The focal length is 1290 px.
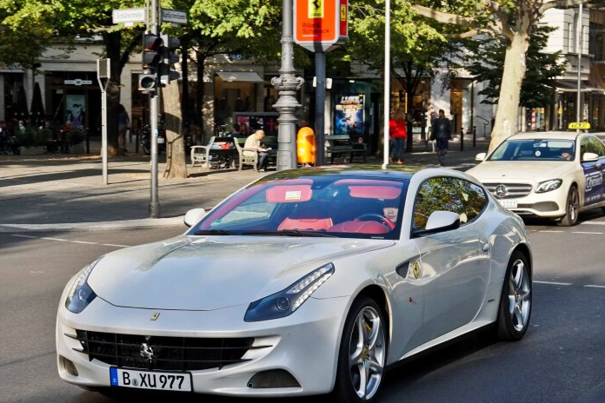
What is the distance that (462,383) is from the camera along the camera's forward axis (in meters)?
8.19

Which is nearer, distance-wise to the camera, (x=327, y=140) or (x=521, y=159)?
(x=521, y=159)

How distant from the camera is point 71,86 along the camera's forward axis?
65.2 m

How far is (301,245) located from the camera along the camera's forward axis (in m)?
7.73

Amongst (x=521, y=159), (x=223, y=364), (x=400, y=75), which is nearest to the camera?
(x=223, y=364)

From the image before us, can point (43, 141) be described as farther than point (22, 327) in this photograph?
Yes

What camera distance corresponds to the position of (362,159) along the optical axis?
41483 millimetres

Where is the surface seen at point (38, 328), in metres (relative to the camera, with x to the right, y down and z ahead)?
(-2.14, 1.03, 10.36)

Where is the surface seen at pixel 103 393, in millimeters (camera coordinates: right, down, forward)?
(-1182, 1135, 7588)

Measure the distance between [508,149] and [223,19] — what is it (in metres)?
11.4

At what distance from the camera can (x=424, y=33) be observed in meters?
35.0

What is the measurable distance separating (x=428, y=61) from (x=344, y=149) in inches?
365

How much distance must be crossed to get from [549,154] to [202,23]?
40.9 feet

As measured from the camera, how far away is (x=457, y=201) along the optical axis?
914 centimetres

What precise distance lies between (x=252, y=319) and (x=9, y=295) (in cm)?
614

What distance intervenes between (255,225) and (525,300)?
8.65 ft

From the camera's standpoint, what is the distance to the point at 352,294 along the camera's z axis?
23.6ft

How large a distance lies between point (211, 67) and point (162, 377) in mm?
59327

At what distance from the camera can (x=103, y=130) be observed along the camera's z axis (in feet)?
99.7

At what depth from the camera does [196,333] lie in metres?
6.78

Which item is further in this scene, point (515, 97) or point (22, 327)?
point (515, 97)

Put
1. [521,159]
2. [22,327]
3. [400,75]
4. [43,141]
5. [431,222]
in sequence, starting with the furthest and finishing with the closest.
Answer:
1. [400,75]
2. [43,141]
3. [521,159]
4. [22,327]
5. [431,222]

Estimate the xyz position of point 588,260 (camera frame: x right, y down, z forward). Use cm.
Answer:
(342, 70, 1550)
